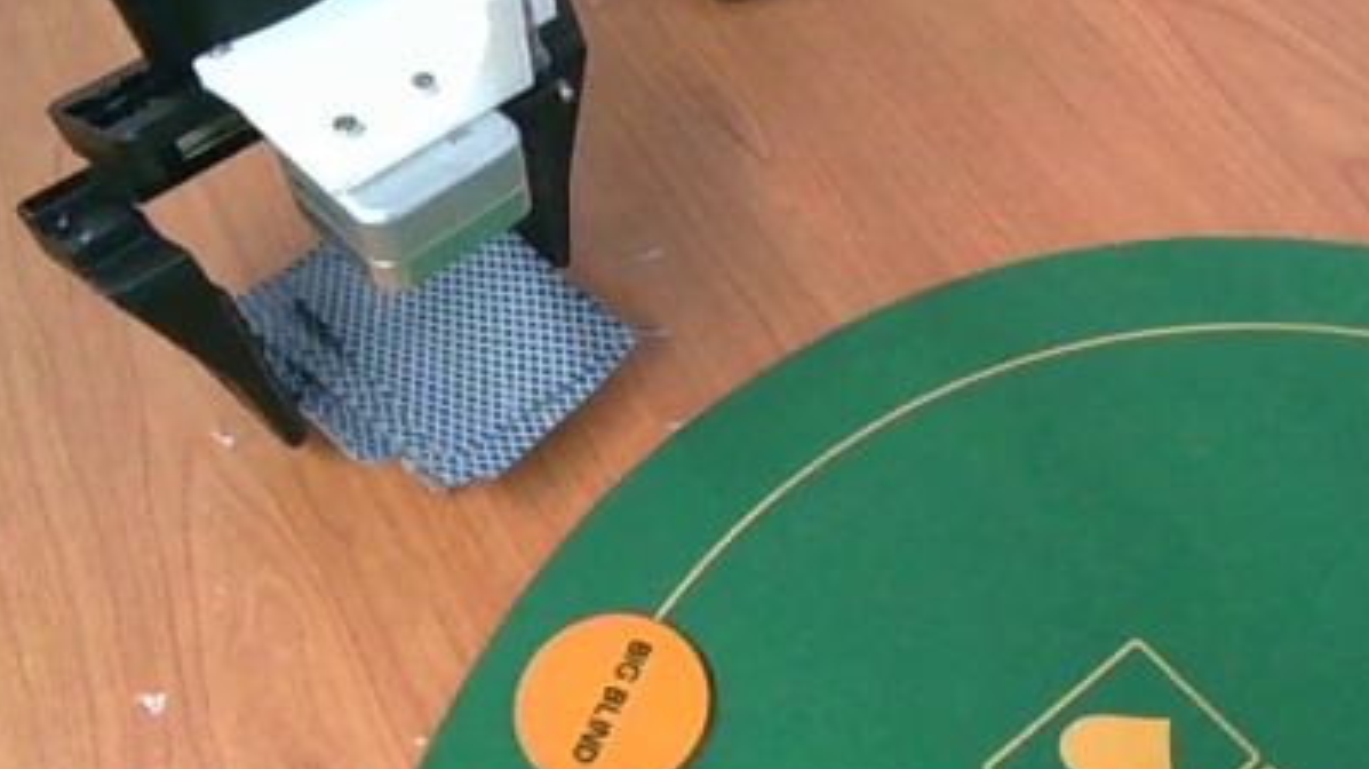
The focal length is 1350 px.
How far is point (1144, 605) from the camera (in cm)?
35.7
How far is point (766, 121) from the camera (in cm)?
46.3
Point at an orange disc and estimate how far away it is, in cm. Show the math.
Location: (615, 691)
Edge pixels: (516, 707), (708, 707)
Apparent size = 708 - 516 = 192 px
Real size ≈ 4.8 cm
Distance = focal length · real size / apparent size = 1350 · 4.8 / 192 = 33.8 cm
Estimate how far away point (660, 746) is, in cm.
33.2
